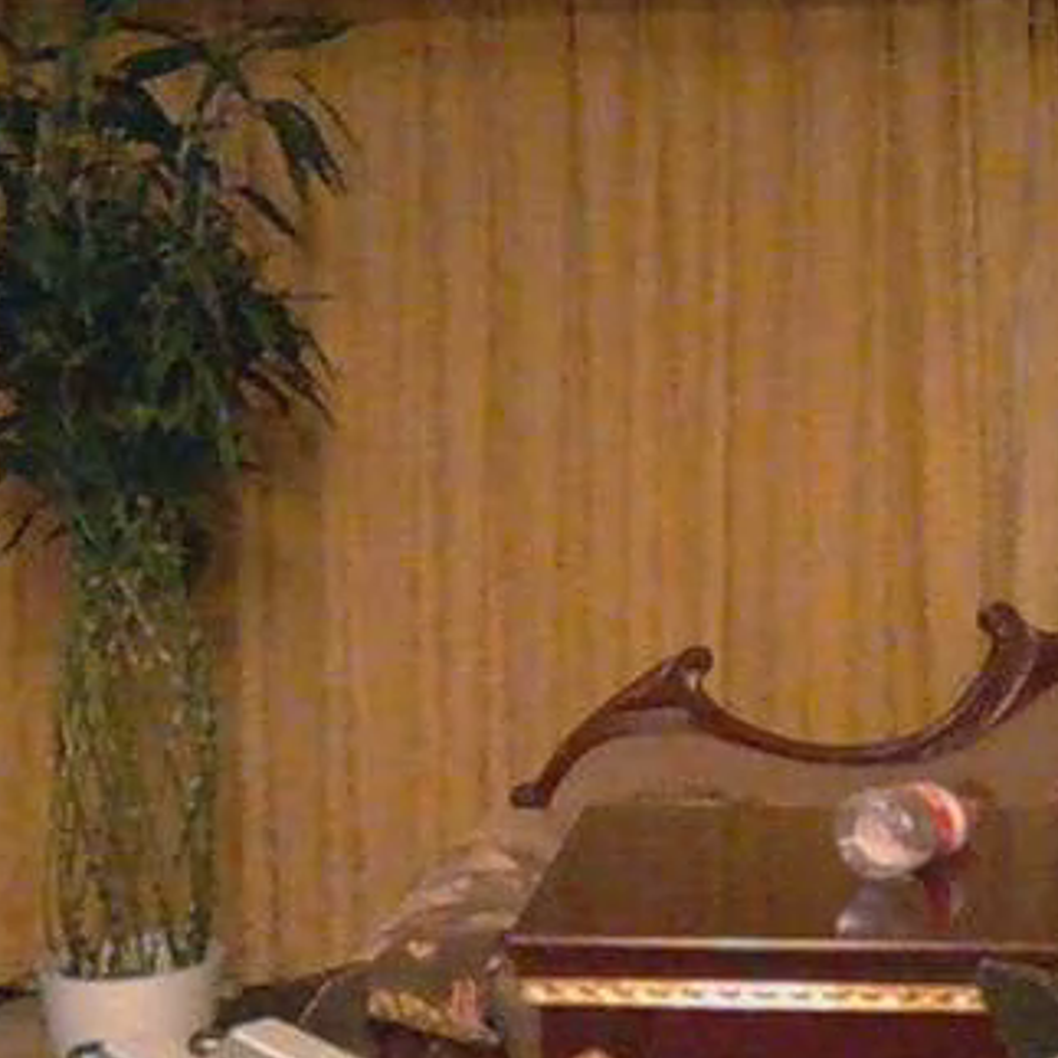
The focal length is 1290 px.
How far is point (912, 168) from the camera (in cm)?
280.6
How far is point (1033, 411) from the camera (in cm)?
282.4
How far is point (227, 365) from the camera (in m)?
2.25
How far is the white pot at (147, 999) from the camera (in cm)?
217.8
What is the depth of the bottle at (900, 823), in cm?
94.2
